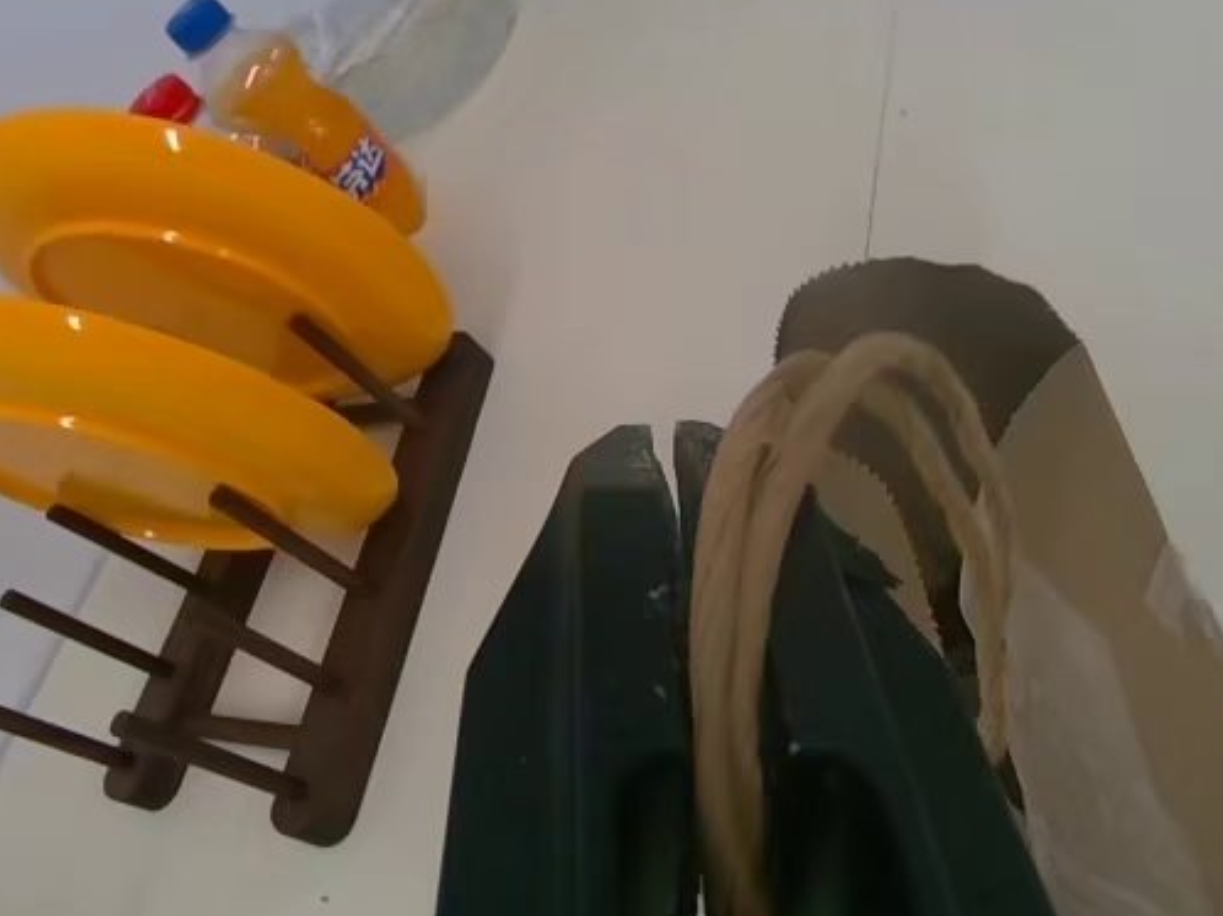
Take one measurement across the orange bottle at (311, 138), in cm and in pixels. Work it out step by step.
True size: about 14.9 cm
Edges: (181, 7), (406, 233)
Apparent size = sqrt((406 - 181)^2 + (233 - 7)^2) = 319 px
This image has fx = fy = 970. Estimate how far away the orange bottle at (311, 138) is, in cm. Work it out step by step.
Depth = focal length * true size / apparent size = 970 * 14.9 / 319 = 45.3 cm
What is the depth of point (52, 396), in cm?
26.7
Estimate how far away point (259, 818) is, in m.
0.352
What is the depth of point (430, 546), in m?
0.377
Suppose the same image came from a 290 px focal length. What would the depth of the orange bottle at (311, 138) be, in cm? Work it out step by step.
Depth = focal length * true size / apparent size = 290 * 14.9 / 319 = 13.5 cm
